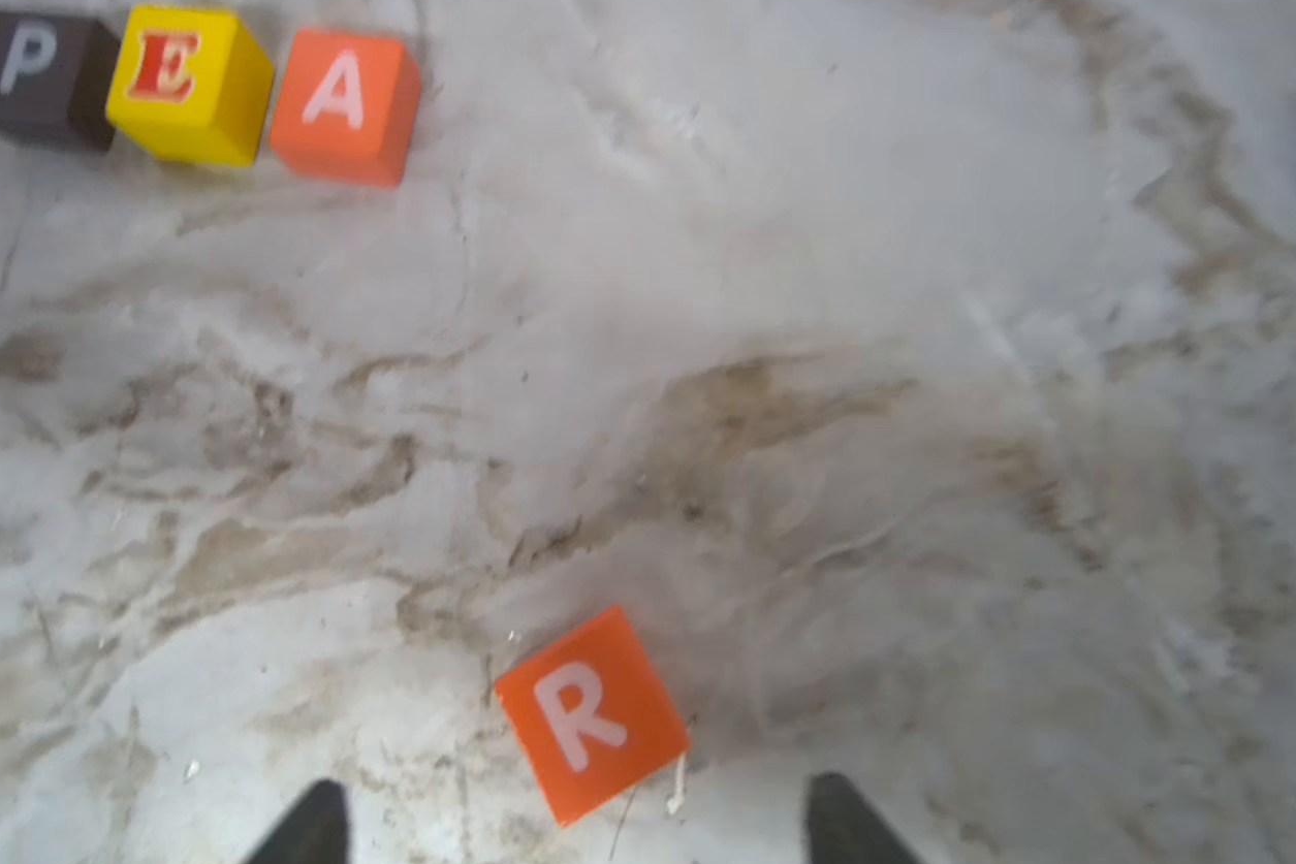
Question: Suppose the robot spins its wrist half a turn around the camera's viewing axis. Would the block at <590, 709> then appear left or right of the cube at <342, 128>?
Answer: left

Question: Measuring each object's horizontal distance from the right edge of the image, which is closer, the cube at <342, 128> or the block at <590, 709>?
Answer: the block

